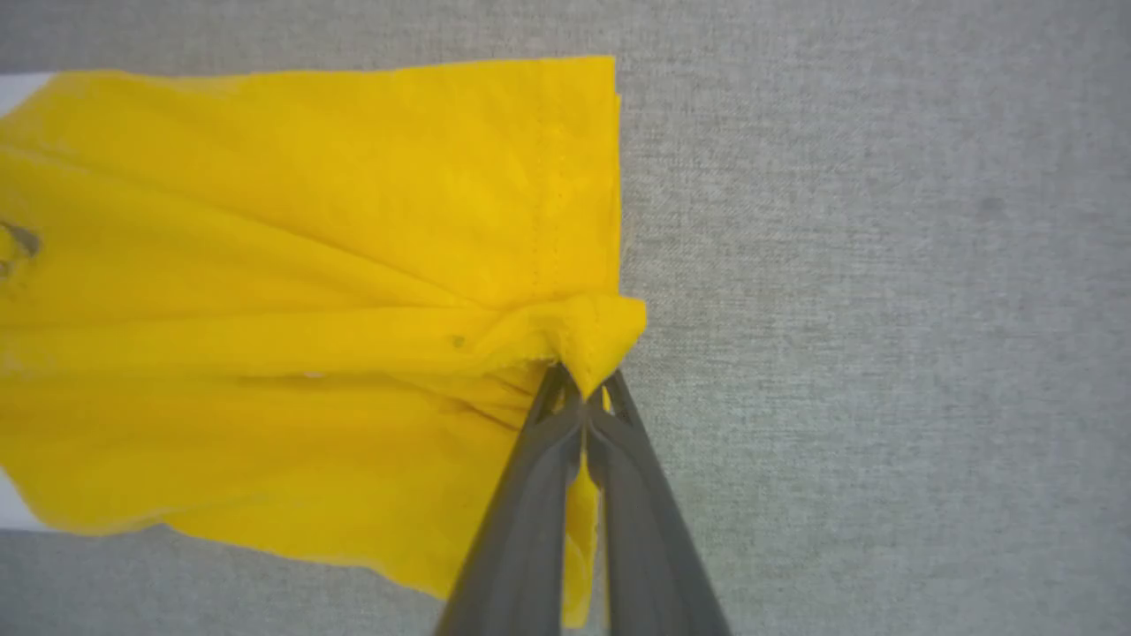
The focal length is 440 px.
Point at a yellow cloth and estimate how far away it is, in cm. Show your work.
Pixel: (304, 285)
Endpoints: (313, 73), (326, 562)
Span in pixels = √((326 - 313)² + (562 - 73)²) = 489 px
Real span ≈ 11.6 cm
Distance from the camera = focal length · real span / span in pixels = 440 · 11.6 / 489 = 10.4 cm
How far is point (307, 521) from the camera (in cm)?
10.1
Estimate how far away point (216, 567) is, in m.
0.112
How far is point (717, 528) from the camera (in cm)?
10.8
